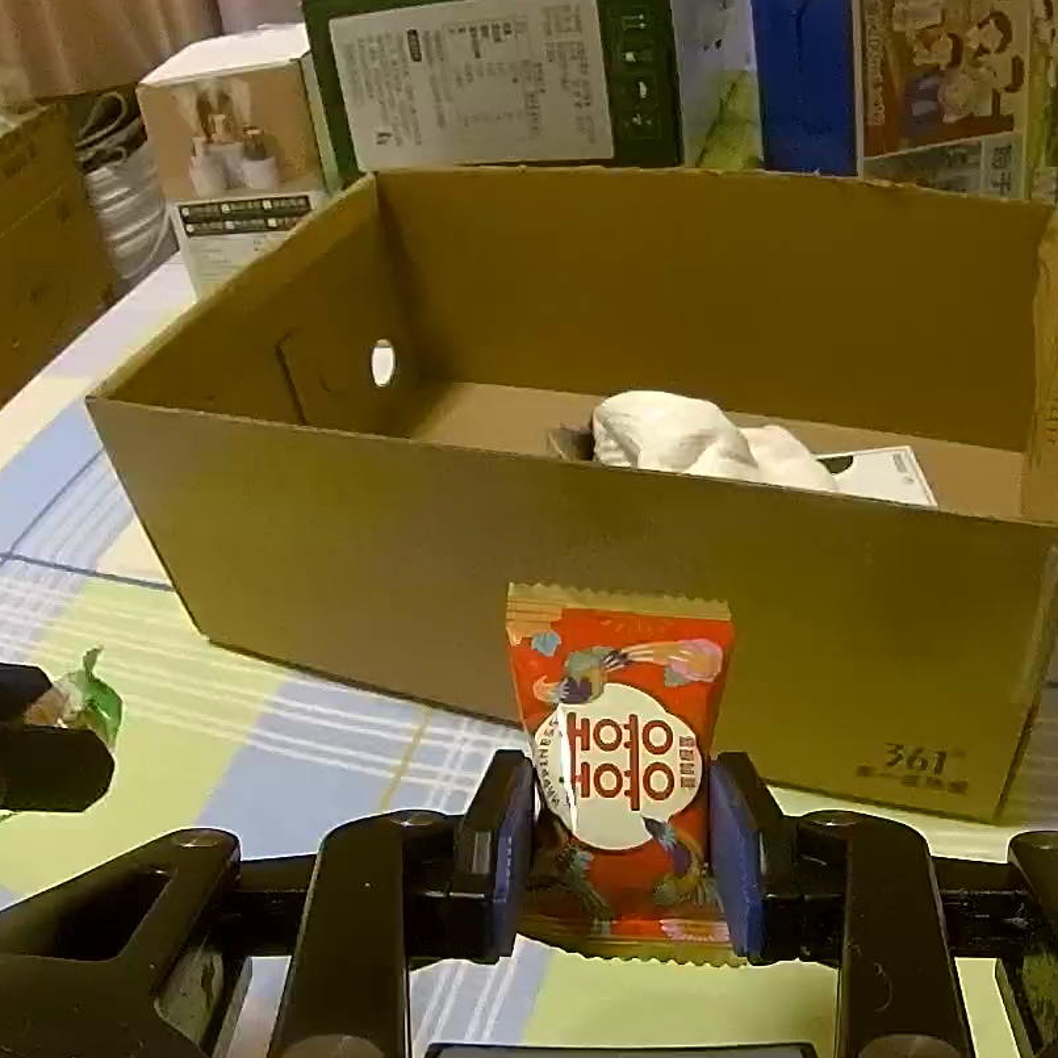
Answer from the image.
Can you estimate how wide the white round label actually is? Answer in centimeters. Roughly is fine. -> 2 centimeters
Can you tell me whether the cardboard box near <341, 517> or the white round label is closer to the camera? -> The white round label
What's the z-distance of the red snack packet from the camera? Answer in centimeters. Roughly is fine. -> 15 centimeters
